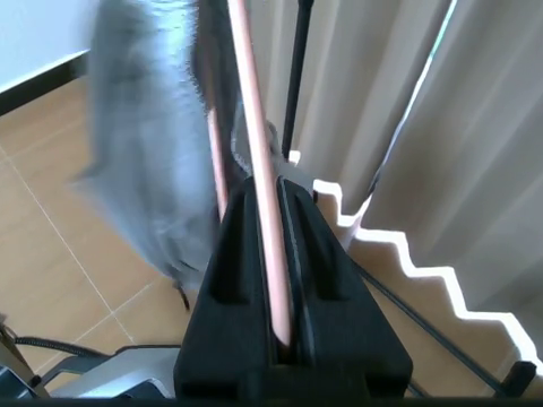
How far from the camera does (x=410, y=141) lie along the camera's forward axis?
846 mm

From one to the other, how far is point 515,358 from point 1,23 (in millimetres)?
2058

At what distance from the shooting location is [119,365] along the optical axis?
739mm

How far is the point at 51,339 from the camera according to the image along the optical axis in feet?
3.374

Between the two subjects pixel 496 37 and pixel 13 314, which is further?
pixel 13 314

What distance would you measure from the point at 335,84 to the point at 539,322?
0.752 meters

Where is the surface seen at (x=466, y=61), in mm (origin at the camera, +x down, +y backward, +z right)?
(-243, -652, 332)

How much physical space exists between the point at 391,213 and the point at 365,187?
0.333ft

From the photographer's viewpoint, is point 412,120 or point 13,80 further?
point 13,80

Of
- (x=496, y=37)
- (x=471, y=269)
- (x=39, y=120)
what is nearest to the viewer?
(x=496, y=37)

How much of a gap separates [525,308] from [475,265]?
144 mm

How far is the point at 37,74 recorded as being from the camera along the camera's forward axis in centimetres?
154.3

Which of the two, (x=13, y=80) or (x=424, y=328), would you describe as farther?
(x=13, y=80)

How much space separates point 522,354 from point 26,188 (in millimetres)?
1648

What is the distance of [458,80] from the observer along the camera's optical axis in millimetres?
683

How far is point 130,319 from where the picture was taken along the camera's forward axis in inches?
41.77

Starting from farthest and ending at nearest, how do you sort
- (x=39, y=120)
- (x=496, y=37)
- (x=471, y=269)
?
1. (x=39, y=120)
2. (x=471, y=269)
3. (x=496, y=37)

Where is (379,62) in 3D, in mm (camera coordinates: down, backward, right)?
(-284, -759, 217)

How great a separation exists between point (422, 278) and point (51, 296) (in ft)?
3.683

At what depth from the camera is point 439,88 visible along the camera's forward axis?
2.350 ft

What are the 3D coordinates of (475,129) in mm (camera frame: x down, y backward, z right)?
(-140, -722, 384)

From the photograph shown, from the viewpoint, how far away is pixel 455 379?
962mm

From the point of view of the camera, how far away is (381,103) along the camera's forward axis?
82.6cm
